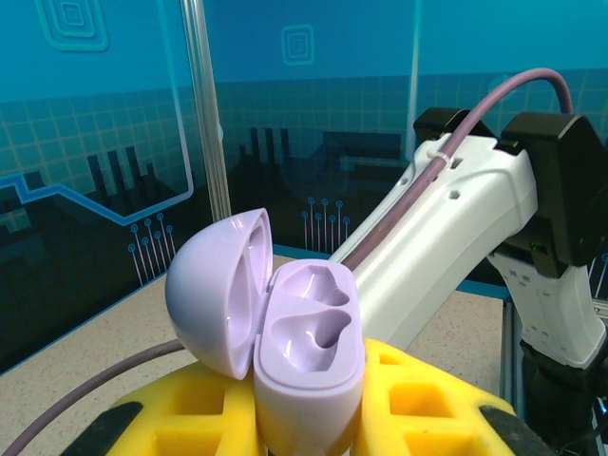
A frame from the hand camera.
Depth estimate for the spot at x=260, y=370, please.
~6.1 cm
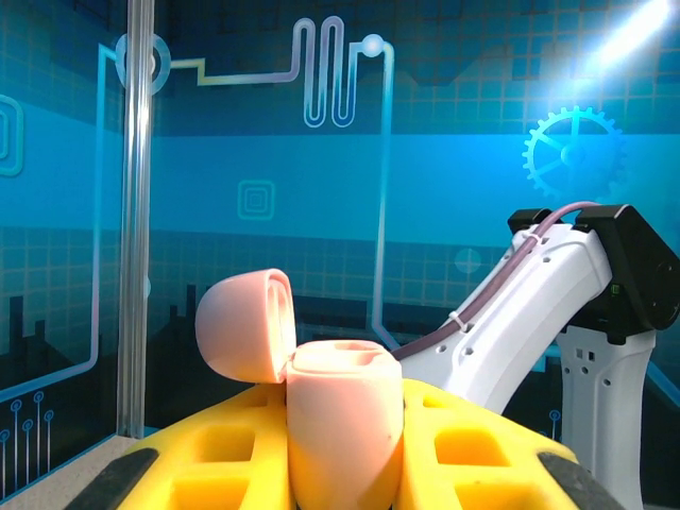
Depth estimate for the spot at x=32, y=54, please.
~63.0 cm
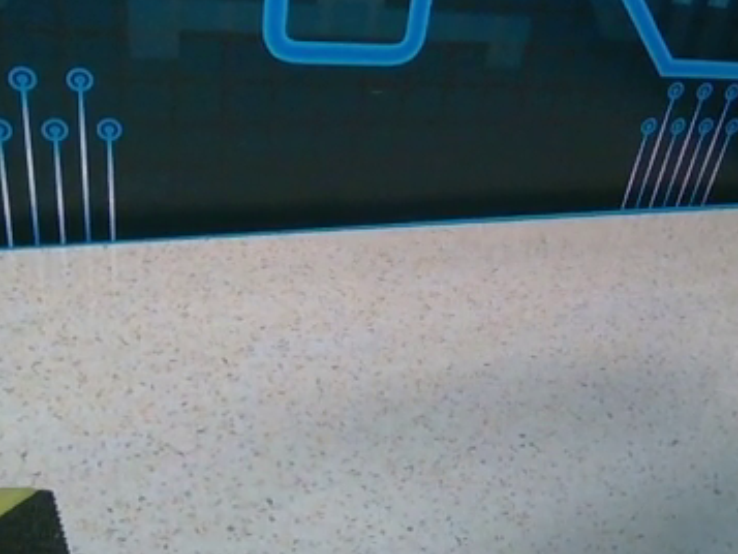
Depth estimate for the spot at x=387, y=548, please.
~44.5 cm
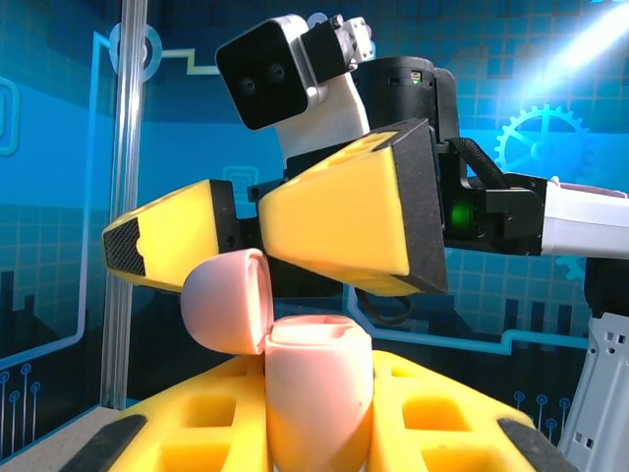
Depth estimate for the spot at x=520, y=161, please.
~66.1 cm
